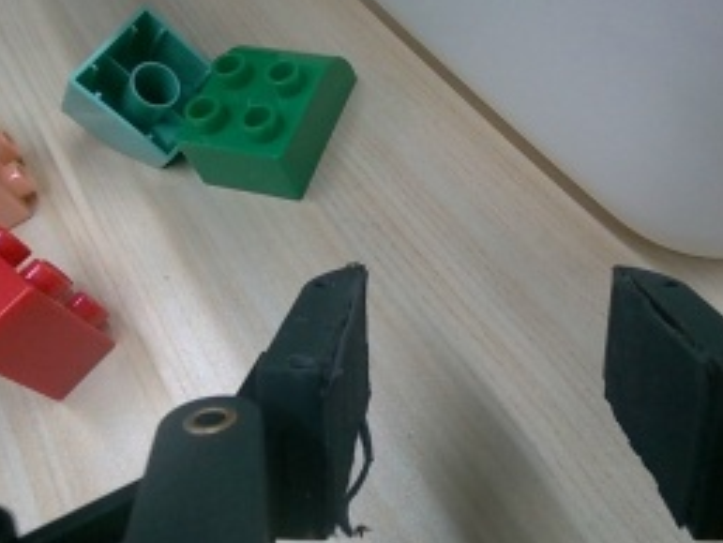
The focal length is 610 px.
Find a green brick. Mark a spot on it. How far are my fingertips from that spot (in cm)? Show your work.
Where the fingertips would meet: pixel (482, 319), depth ≈ 11.2 cm
Green brick: pixel (268, 102), depth ≈ 16.3 cm
Ahead = object depth - fingertip depth = 16.3 - 11.2 = 5.1 cm
Right of the fingertips ≈ -5.3 cm
Down from the fingertips ≈ -5.4 cm
Straight-line distance = √(ahead² + right² + down²) = √(5.1² + (-5.3)² + (-5.4)²) = 9.1 cm
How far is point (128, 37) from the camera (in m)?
0.170
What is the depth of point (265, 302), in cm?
15.6
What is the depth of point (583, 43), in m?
0.114
